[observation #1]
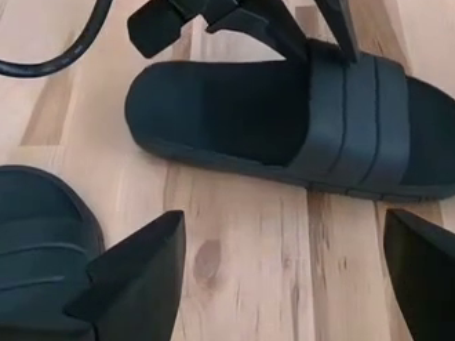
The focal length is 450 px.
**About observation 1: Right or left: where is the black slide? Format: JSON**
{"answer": "right"}

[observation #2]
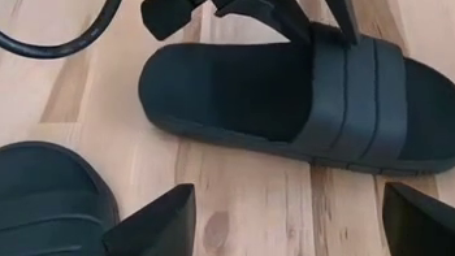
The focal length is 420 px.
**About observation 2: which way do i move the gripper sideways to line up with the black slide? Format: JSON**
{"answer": "right"}

